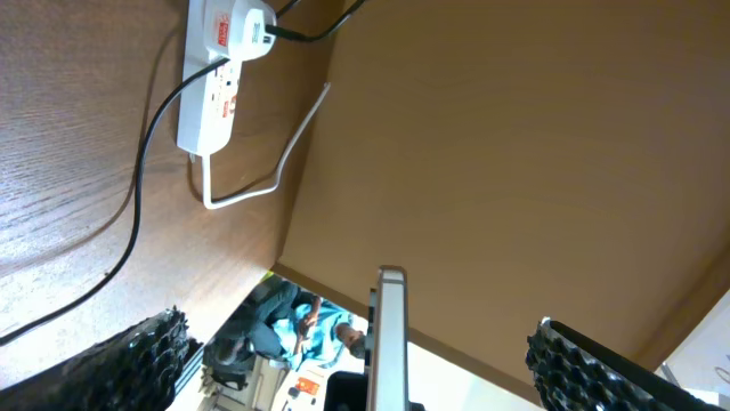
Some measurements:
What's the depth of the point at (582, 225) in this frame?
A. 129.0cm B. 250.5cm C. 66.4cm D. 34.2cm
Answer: C. 66.4cm
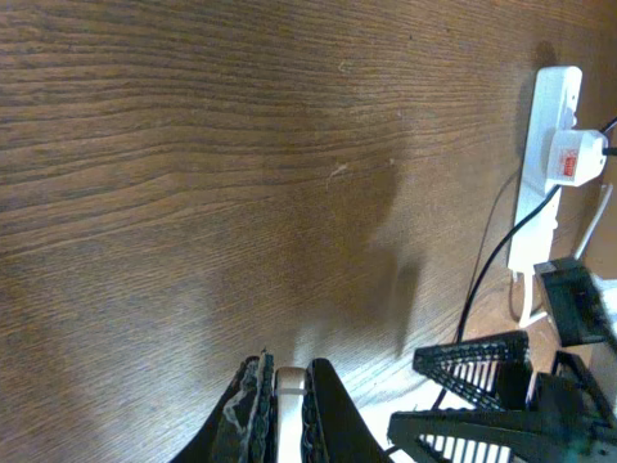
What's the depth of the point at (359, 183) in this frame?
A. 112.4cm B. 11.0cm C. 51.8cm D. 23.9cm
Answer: D. 23.9cm
